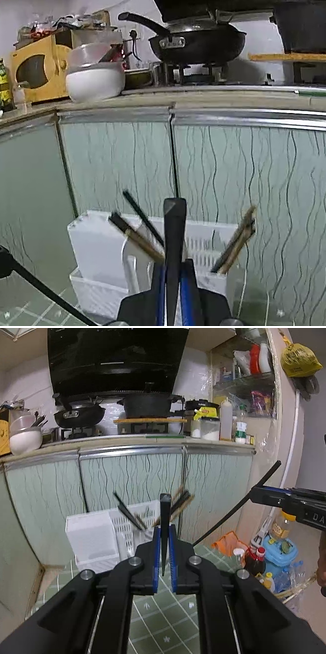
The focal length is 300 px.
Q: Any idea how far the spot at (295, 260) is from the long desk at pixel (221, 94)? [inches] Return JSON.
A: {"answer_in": 16.5}
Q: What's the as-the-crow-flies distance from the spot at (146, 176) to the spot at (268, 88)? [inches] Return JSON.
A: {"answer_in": 15.5}
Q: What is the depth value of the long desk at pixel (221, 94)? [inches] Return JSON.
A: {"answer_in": 25.8}
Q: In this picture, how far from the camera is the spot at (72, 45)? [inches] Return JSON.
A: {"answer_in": 43.3}
